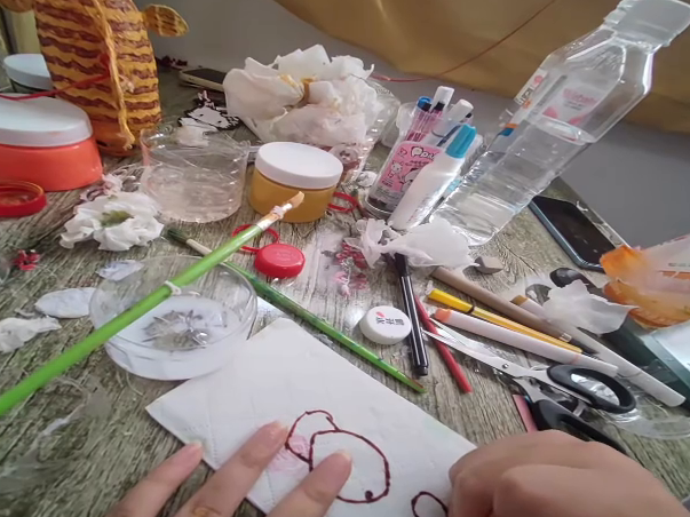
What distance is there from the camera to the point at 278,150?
26.6 cm

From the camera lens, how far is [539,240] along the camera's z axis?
38.6 cm

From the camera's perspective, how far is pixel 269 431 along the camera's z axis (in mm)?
150

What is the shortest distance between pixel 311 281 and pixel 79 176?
0.19 m

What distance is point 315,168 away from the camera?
0.875ft

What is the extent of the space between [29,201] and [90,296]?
0.357ft

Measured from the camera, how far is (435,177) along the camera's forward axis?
281 millimetres

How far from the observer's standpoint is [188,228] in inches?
9.82

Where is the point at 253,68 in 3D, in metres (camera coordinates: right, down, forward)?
(-0.074, -0.203, 0.297)

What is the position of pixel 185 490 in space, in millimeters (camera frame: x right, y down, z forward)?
(-61, 117, 134)

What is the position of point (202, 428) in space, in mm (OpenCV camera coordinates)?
(-60, 94, 149)

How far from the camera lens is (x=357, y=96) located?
0.969 ft

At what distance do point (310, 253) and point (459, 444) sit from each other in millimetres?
173

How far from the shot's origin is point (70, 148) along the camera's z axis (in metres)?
0.23

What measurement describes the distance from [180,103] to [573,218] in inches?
19.17

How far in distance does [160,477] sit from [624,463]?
0.16 meters

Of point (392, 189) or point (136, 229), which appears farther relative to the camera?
point (392, 189)

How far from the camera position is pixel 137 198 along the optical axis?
210 millimetres

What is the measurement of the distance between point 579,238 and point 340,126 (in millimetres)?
298

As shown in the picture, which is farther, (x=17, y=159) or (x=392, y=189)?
(x=392, y=189)
